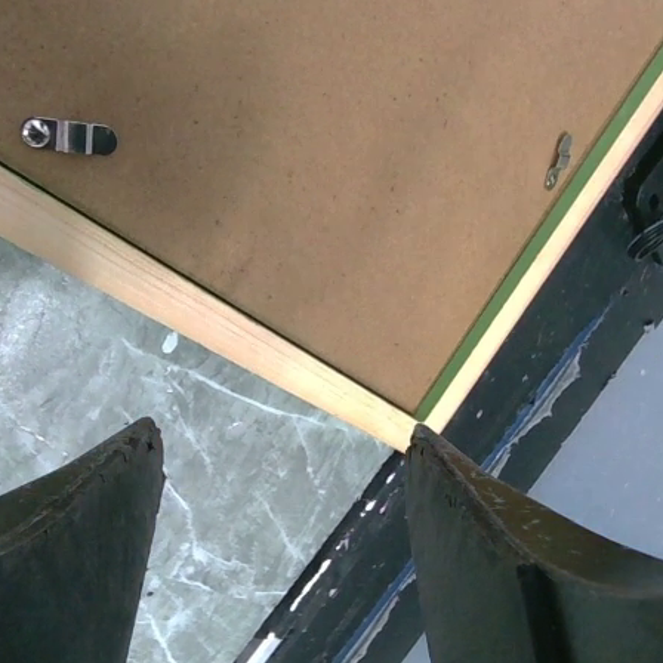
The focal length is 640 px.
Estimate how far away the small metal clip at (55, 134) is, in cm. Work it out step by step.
Actual span ≈ 2.3 cm
Endpoints: (21, 131), (116, 142)
Span in the image = √((116 - 21)² + (142 - 131)²) = 96 px
Distance from the camera = focal length × actual span / span in the image = 640 × 2.3 / 96 = 15.3 cm
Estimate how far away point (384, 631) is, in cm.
36.0
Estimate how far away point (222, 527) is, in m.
0.267
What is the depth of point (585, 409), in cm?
38.2
